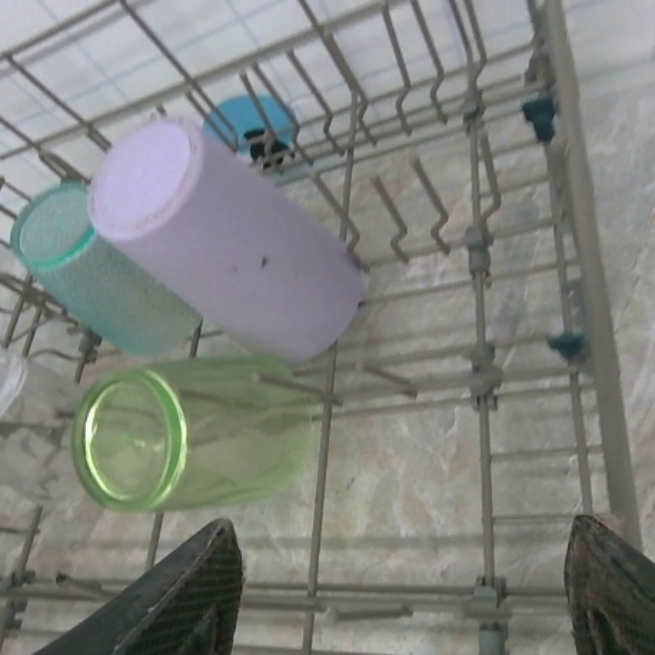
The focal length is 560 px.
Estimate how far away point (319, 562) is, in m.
0.311
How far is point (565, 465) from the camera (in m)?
0.281
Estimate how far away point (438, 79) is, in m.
0.402
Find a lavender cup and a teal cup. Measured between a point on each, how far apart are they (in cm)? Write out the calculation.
Lavender cup: pixel (220, 243), depth: about 24.5 cm
Teal cup: pixel (106, 293), depth: about 32.6 cm
Difference in the image plane: about 9.3 cm
Depth difference = 32.6 - 24.5 = 8.1 cm
Total distance = sqrt(difference in the image plane^2 + depth difference^2) = sqrt(9.3^2 + 8.1^2) = 12.3 cm
